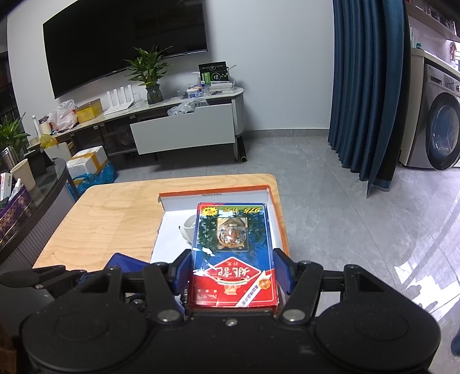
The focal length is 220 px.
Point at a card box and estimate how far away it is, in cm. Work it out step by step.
Location: (233, 253)
Endpoints: (192, 250), (272, 251)
Span in the image = √((272 - 192)² + (251 - 250)²) = 80 px
Actual span ≈ 5.3 cm
Distance from the camera = focal length · actual span / span in the image = 220 · 5.3 / 80 = 14.6 cm
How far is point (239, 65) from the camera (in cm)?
131.3
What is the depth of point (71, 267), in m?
0.348
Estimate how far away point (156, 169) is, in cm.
143.5
